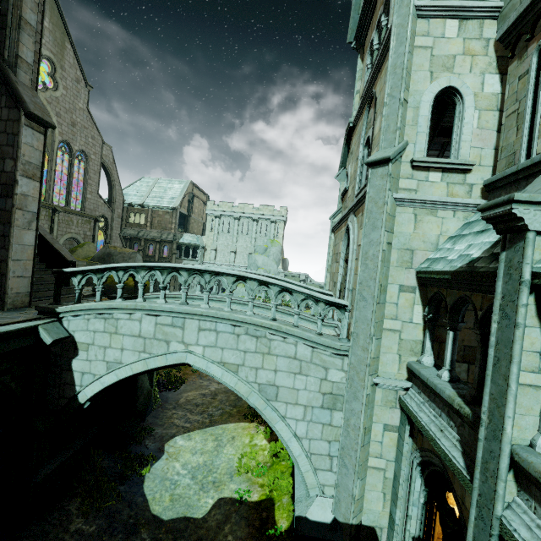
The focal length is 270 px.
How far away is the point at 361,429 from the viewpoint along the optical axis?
665cm

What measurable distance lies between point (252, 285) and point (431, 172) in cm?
558

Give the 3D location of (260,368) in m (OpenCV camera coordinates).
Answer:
(-0.27, 2.75, 7.63)

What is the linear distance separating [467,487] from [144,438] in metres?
12.3

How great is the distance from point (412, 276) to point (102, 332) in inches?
351

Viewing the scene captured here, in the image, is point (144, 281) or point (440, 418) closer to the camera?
point (440, 418)

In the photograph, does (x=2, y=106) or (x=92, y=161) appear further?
(x=92, y=161)

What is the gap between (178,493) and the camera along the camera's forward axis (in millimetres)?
9609

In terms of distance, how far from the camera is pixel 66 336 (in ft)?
25.6

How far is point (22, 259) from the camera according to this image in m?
8.59

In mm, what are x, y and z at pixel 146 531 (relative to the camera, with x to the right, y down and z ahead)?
(-3770, 7938, 8234)

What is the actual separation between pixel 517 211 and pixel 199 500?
11945 mm

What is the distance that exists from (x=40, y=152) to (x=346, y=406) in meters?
12.1

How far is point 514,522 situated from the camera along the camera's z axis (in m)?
3.43

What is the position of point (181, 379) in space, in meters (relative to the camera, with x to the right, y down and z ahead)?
(-6.02, 7.39, 18.27)

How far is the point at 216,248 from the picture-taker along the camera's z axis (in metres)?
46.7

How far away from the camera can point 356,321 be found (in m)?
6.99

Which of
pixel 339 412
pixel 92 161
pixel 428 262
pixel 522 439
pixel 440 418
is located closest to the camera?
pixel 522 439

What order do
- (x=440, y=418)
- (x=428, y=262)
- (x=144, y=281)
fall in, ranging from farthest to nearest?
(x=144, y=281), (x=428, y=262), (x=440, y=418)

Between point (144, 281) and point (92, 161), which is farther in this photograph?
point (92, 161)

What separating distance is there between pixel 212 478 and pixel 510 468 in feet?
33.5

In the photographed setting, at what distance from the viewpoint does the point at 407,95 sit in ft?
22.8

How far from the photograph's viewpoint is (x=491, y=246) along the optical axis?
484cm
